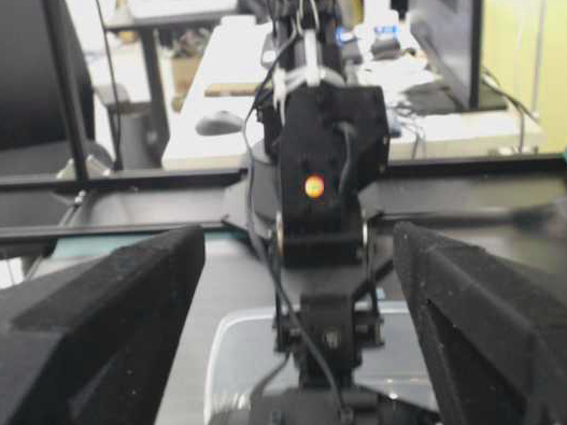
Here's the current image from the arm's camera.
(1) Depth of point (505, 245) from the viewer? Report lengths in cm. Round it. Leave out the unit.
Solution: 75
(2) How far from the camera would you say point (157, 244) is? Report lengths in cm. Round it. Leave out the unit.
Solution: 13
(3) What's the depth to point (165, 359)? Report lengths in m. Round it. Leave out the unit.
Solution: 0.13
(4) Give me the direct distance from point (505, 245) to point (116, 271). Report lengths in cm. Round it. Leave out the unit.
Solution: 69
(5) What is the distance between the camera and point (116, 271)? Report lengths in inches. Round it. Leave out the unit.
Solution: 4
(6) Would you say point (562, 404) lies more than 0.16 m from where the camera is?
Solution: no
